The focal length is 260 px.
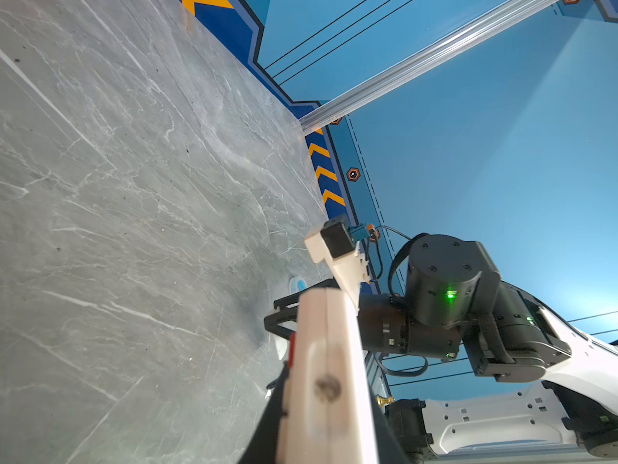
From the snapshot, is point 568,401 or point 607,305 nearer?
point 568,401

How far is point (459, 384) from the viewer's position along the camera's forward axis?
2.332 feet

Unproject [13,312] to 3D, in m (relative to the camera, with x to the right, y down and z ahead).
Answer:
(-0.178, 0.045, 0.167)

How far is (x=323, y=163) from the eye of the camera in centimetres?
89.4

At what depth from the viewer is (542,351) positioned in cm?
23.3

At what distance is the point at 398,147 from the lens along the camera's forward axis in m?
0.797

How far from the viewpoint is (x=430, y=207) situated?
755 mm

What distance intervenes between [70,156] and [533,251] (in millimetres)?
898

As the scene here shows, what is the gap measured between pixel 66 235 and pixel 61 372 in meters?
0.088

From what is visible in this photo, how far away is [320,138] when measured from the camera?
90.2cm

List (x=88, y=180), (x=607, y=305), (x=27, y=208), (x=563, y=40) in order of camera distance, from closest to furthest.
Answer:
1. (x=27, y=208)
2. (x=88, y=180)
3. (x=607, y=305)
4. (x=563, y=40)

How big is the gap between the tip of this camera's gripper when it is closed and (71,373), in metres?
0.186

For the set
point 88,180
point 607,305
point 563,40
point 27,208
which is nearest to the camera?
point 27,208

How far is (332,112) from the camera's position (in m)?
0.860

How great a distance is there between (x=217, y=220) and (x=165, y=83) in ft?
0.584

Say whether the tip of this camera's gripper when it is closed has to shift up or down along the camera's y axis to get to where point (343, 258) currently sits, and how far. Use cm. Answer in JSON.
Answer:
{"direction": "up", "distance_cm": 2.5}

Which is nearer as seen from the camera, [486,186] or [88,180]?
[88,180]

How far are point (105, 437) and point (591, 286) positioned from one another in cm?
93.0

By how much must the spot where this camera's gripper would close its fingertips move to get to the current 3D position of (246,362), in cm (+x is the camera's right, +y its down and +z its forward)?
(-7.9, 9.8, 22.6)

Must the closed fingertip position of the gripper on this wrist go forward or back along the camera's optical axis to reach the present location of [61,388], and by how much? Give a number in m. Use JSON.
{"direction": "forward", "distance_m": 0.081}

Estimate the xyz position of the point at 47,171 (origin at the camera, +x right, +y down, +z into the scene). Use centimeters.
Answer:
(-19.4, -4.2, 20.3)

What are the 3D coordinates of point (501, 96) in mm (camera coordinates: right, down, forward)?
(536, -352, 688)

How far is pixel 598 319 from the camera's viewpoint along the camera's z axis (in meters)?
0.596

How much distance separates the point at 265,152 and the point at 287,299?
334 millimetres

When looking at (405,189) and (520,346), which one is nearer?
(520,346)

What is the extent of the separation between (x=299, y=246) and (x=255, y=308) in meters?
0.210

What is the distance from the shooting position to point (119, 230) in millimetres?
236
